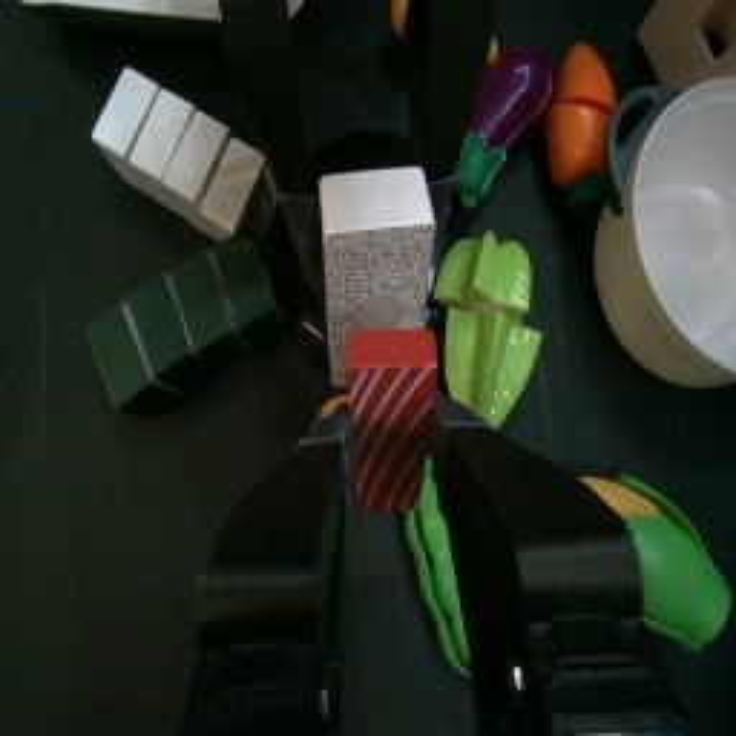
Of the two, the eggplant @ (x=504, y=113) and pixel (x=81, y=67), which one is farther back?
pixel (x=81, y=67)
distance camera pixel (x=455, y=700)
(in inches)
9 inches
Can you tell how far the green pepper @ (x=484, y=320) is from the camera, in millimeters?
229 millimeters
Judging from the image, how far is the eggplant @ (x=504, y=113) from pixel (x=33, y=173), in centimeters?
28 centimeters
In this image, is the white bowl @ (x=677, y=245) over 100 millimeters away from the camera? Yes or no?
yes
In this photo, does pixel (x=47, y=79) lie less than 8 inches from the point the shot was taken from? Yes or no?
no
